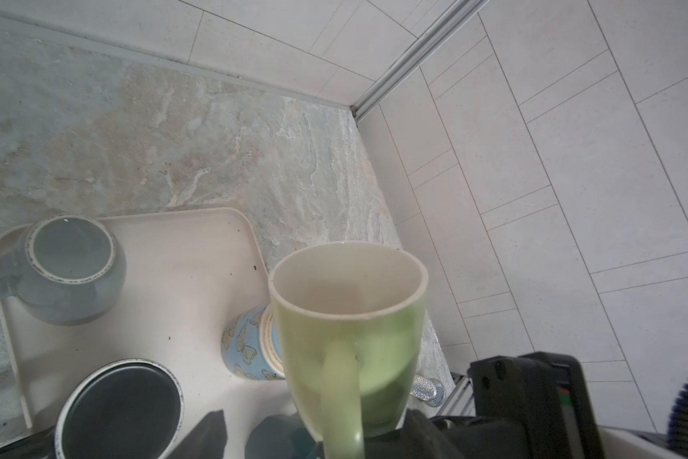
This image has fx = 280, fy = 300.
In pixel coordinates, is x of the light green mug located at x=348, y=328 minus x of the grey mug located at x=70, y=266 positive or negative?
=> Positive
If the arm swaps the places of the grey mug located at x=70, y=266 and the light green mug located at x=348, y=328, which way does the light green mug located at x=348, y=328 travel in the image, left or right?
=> Left
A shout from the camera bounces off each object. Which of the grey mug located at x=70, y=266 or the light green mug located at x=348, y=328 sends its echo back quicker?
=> The light green mug
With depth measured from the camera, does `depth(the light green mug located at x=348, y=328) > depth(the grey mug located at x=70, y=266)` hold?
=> No
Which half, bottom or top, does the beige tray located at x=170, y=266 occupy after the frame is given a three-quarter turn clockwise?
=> Bottom
